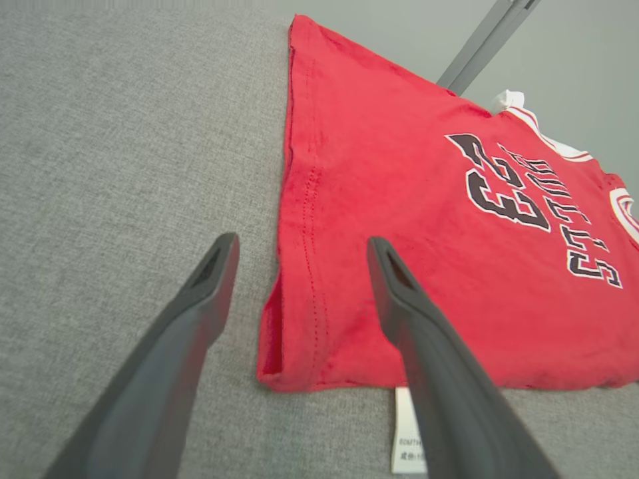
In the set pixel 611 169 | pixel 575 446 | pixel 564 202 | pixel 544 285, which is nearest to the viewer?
pixel 575 446

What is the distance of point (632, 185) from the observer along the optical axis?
862 millimetres

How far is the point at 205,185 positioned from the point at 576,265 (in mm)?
258

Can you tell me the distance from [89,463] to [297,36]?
0.30m

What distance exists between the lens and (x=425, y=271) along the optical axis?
17.6cm

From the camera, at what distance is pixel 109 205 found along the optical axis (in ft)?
0.41

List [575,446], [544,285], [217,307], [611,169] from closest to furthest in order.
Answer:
[217,307] → [575,446] → [544,285] → [611,169]

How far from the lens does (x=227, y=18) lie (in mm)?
251

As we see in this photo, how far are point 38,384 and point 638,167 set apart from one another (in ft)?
3.81

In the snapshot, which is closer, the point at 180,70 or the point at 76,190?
the point at 76,190

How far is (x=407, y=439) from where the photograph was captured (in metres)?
0.13

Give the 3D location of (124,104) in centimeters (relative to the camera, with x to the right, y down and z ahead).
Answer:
(-9.9, -6.9, 15.3)

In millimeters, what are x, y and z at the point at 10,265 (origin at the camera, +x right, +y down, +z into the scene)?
(-105, 9, 100)

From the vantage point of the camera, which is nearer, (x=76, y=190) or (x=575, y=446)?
(x=76, y=190)

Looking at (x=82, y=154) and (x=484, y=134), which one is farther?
(x=484, y=134)

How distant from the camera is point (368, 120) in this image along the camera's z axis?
0.781ft

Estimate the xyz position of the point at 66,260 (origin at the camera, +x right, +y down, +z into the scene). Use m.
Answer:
(-0.091, 0.008, 0.109)

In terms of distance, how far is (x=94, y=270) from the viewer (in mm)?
111

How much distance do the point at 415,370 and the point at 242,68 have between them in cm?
21.5

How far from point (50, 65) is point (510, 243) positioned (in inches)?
11.34

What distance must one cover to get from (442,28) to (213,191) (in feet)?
2.12

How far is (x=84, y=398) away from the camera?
0.09 m

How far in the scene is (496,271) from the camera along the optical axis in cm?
20.1
